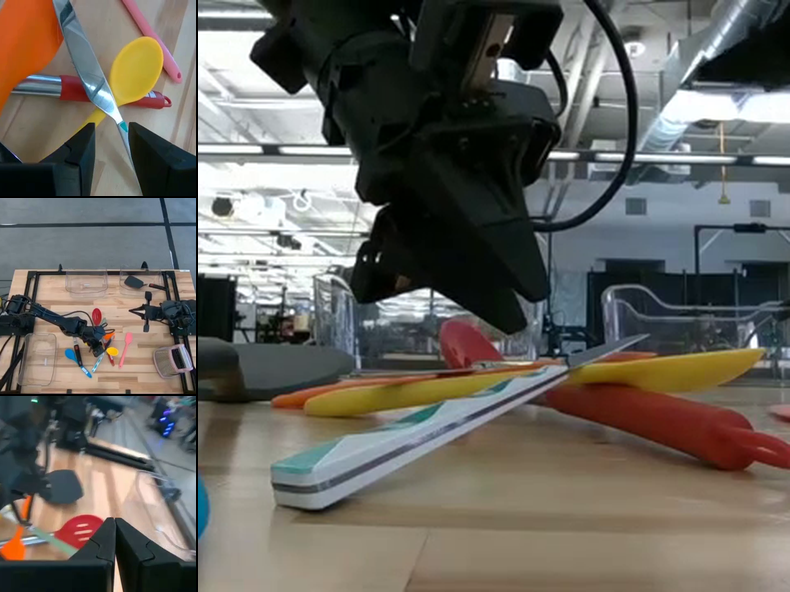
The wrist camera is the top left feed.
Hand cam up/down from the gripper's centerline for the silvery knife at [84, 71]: Up
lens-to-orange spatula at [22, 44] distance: 10.5 centimetres
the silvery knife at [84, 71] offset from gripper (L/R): Left: 1.9 centimetres
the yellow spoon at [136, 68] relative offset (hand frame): Right: 2.2 centimetres, then up: 2.9 centimetres, then forward: 5.0 centimetres
